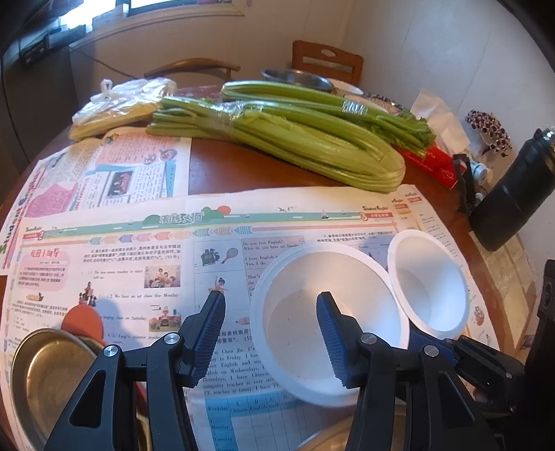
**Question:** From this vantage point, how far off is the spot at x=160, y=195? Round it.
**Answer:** 22 cm

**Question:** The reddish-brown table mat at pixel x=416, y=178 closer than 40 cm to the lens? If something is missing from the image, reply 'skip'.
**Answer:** skip

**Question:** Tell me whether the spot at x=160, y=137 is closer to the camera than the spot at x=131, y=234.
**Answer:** no

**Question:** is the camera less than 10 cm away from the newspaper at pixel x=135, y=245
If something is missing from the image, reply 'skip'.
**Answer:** no

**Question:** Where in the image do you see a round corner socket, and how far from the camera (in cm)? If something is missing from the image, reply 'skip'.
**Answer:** skip

